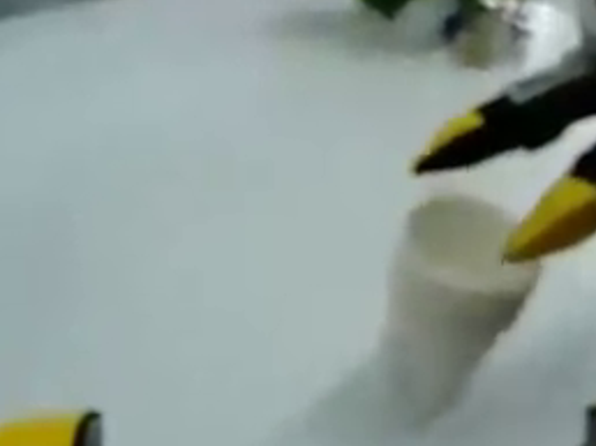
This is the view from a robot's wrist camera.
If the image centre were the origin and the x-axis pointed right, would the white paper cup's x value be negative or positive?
Positive.
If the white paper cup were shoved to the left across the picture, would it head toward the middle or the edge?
The middle.
